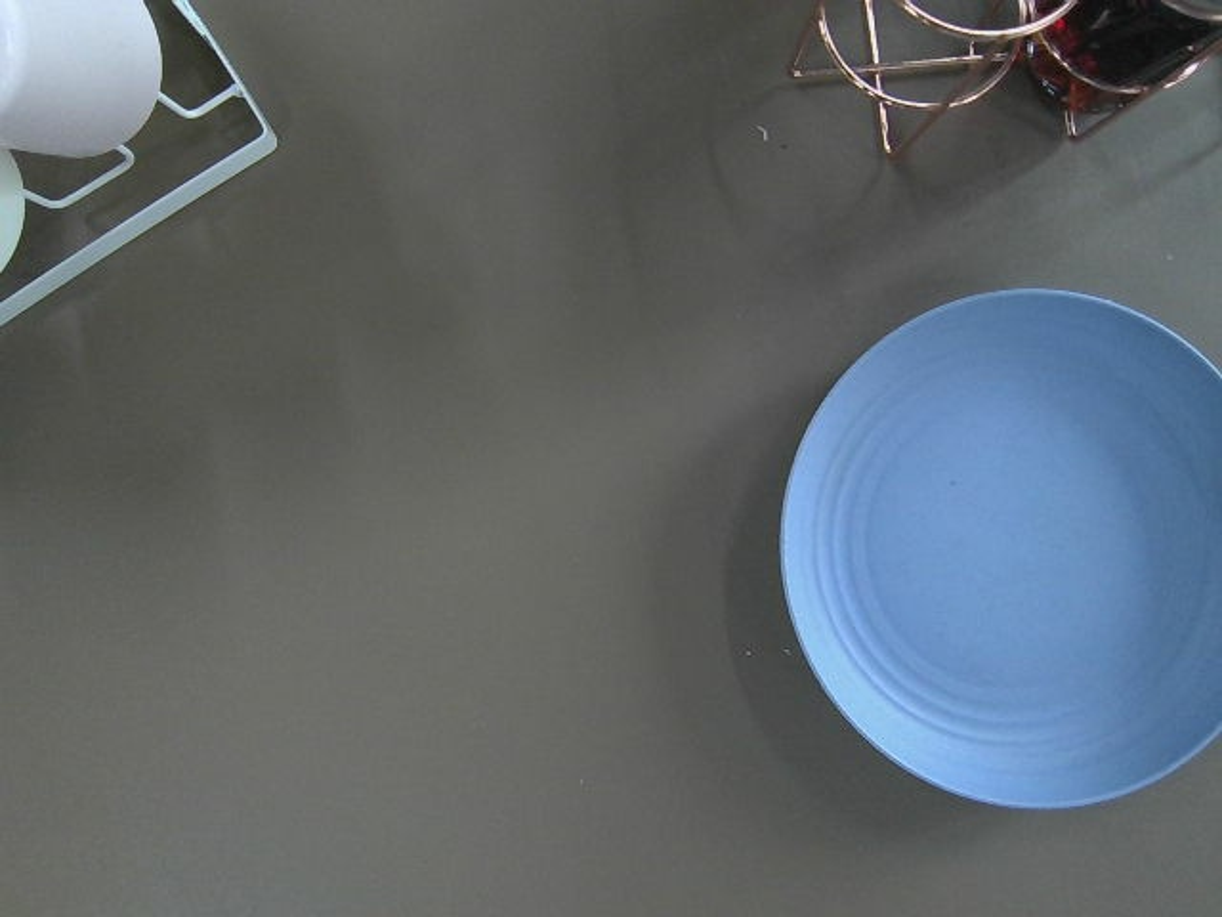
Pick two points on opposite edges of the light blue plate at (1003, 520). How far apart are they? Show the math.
Real span ≈ 22.5 cm
Edge pixels: (1001, 293), (1001, 803)
Span in pixels = 803 - 293 = 510 px
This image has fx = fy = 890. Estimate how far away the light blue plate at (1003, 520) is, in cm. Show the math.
Distance from the camera = focal length × real span / span in pixels = 890 × 22.5 / 510 = 39.3 cm
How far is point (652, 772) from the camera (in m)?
0.404
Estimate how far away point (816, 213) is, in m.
0.415
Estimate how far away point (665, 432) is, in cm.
41.0
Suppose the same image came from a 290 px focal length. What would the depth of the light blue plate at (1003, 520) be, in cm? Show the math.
Distance from the camera = focal length × real span / span in pixels = 290 × 22.5 / 510 = 12.8 cm
